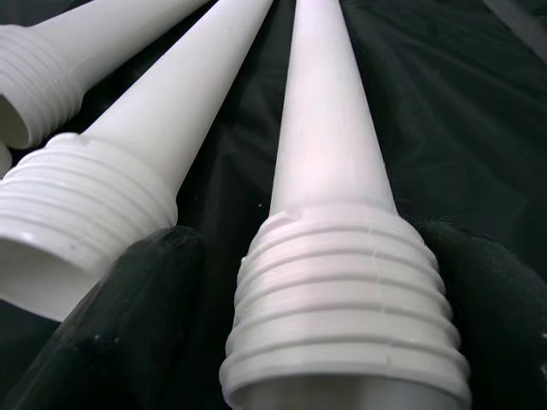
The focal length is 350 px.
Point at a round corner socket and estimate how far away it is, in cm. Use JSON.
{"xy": [40, 91], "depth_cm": 12.1}
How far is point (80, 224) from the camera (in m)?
0.071
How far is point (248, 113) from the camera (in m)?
0.168
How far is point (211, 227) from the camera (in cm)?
12.0
